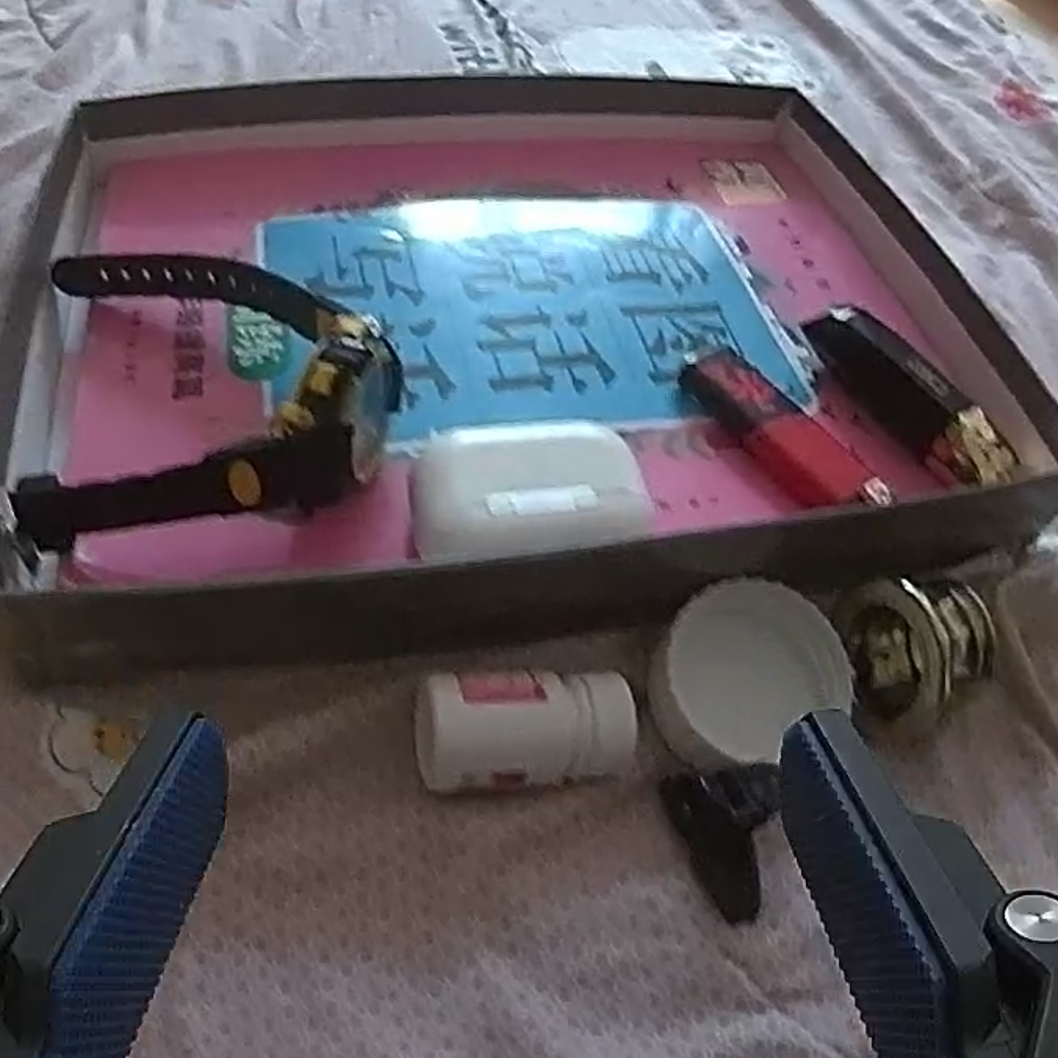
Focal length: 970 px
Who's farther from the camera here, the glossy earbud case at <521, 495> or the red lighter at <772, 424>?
the red lighter

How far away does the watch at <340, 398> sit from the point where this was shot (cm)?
22.6 cm

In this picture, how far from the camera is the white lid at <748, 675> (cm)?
22.8 cm

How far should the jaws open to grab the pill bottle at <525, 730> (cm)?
2.7 cm

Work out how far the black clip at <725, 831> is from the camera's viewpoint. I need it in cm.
20.0 cm

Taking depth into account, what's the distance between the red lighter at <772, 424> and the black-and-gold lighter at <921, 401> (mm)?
50 mm

